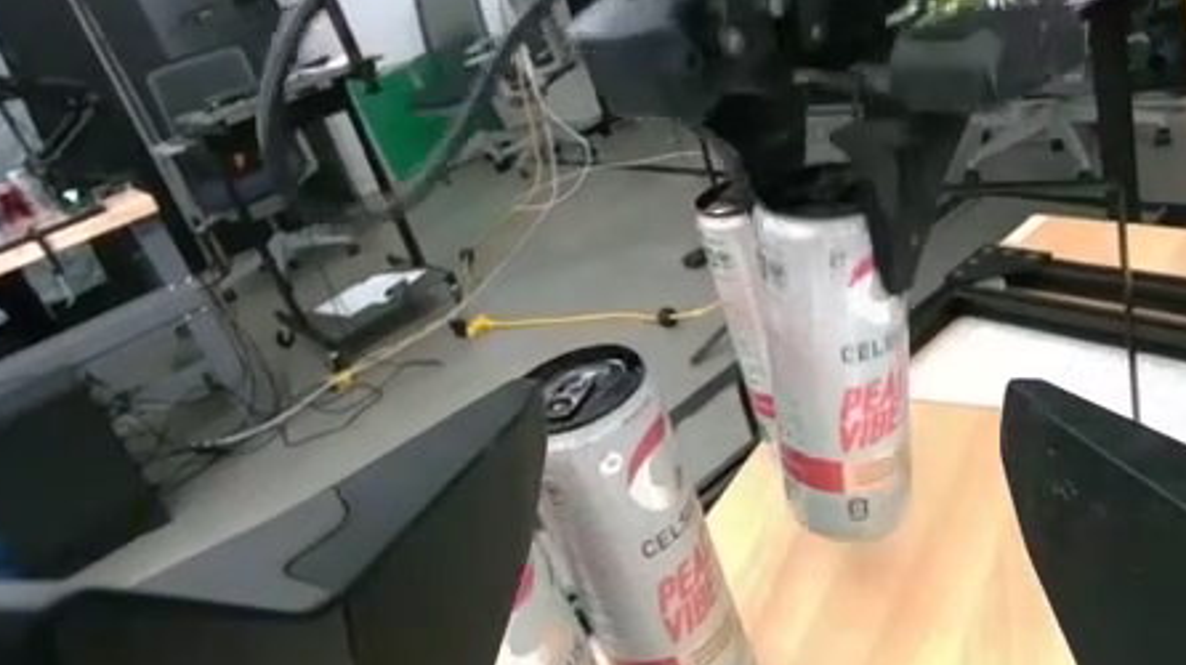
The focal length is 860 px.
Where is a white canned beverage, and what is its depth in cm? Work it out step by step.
Pixel: (618, 498)
Endpoints: (571, 566), (703, 518)
Span in pixels = √((703 − 571)² + (566 − 518)²) = 140 px
Actual span ≈ 5.2 cm
Depth = focal length × actual span / span in pixels = 860 × 5.2 / 140 = 31.9 cm
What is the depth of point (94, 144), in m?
3.44
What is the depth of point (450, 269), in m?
3.49
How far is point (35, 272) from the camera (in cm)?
258.7
